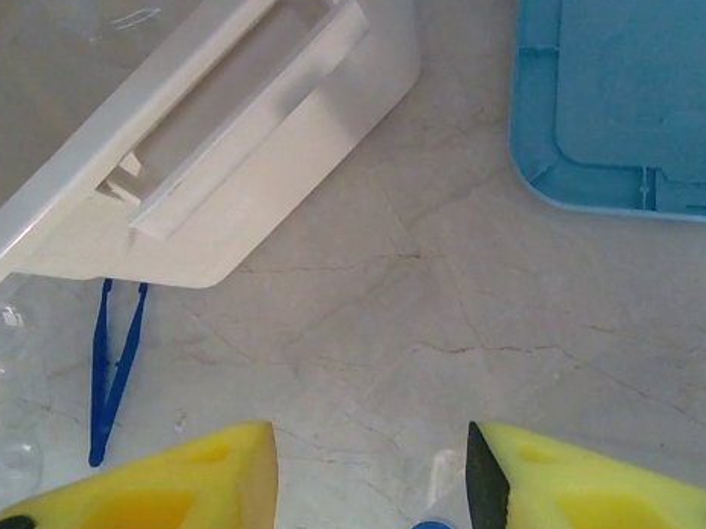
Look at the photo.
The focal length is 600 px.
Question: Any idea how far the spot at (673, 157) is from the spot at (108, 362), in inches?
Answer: about 12.8 inches

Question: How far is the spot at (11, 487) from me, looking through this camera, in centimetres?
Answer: about 35.6 centimetres

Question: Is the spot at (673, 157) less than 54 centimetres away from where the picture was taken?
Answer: yes

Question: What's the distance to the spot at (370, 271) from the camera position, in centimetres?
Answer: about 32.3 centimetres

